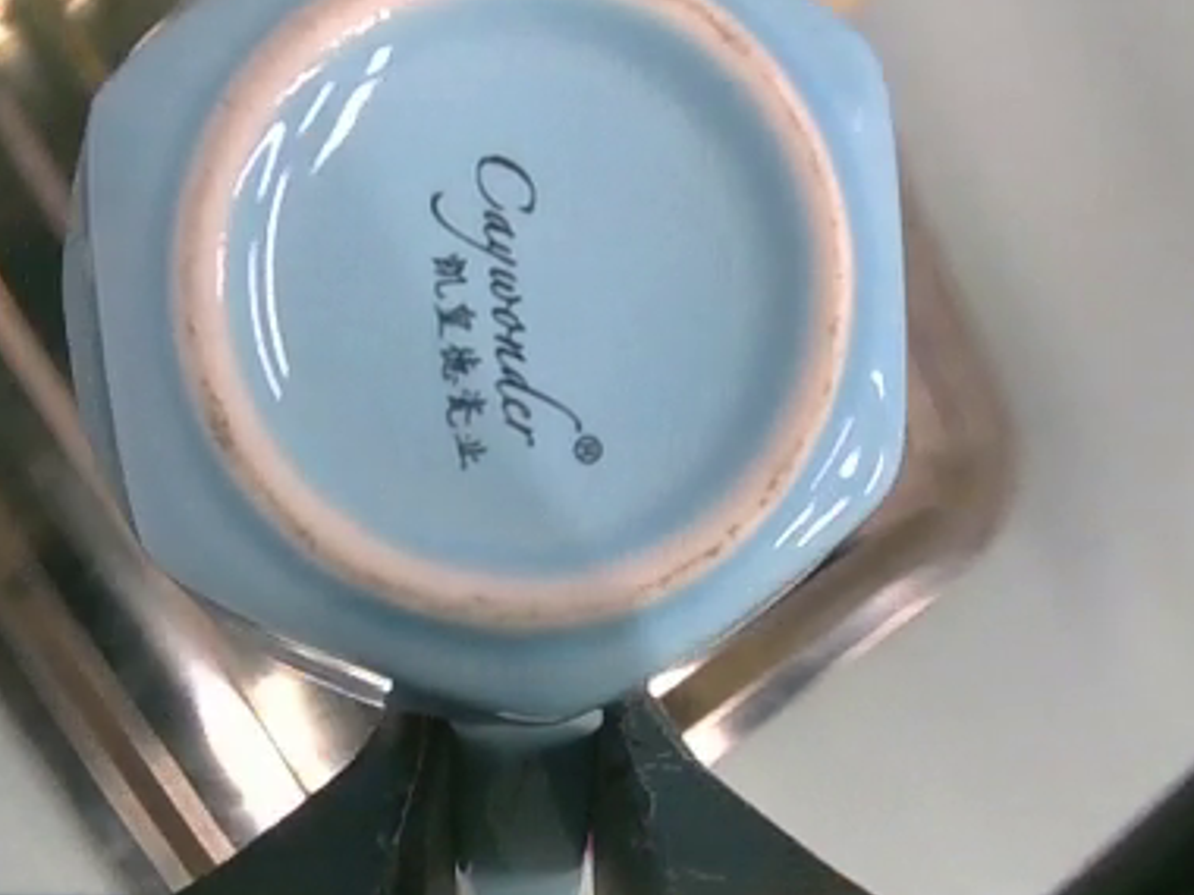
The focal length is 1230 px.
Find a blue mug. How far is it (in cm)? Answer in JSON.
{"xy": [485, 252], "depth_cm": 8.8}
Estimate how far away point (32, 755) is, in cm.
26.0
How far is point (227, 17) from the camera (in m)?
0.09
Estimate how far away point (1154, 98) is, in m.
0.37
